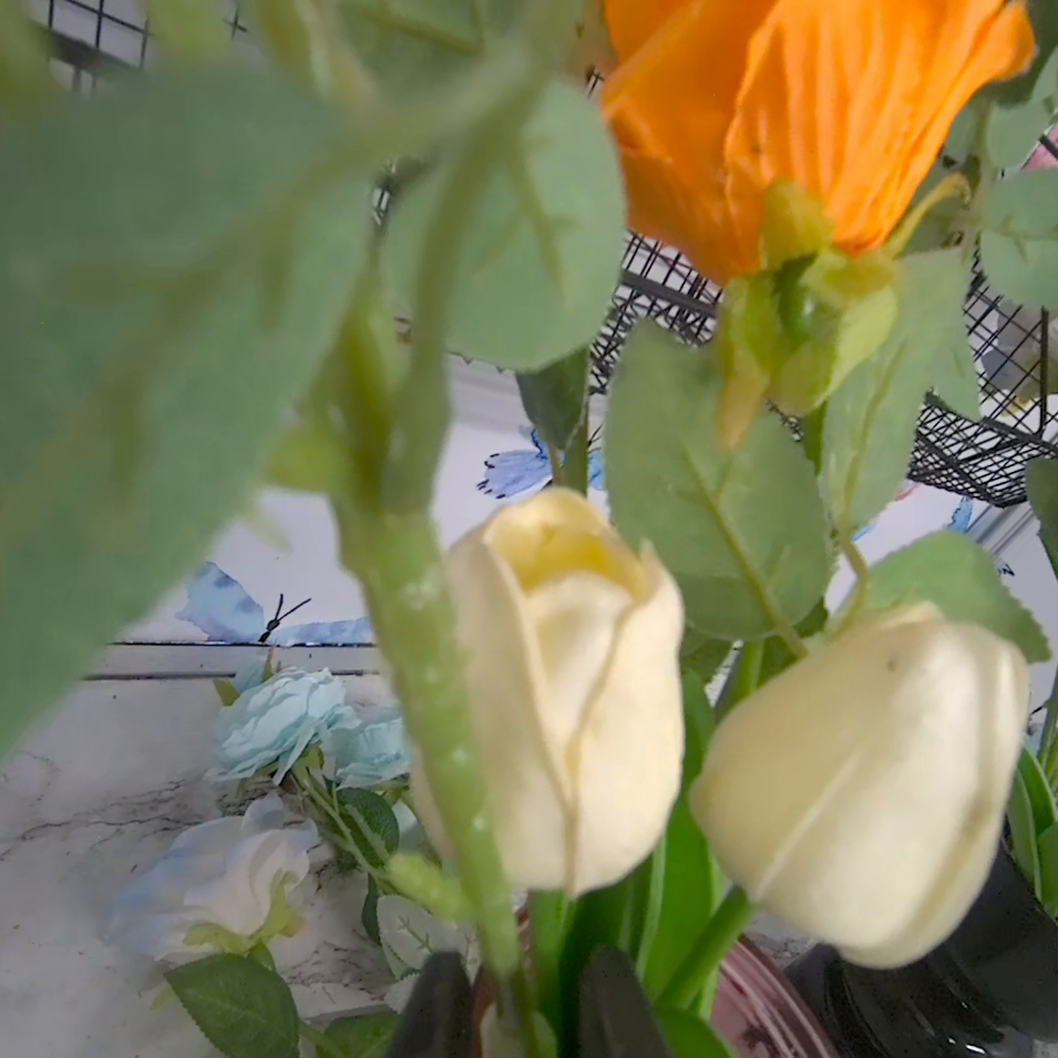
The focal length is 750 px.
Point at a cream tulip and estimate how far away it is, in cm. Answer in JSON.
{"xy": [848, 800], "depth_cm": 8.6}
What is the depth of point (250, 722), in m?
0.345
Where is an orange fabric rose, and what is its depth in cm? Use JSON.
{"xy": [810, 14], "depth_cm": 9.9}
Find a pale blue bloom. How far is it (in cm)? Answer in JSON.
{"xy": [278, 717], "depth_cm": 35.0}
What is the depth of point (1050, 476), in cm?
38.5
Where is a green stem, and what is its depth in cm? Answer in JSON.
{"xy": [729, 920], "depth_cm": 11.5}
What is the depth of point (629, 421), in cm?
12.5
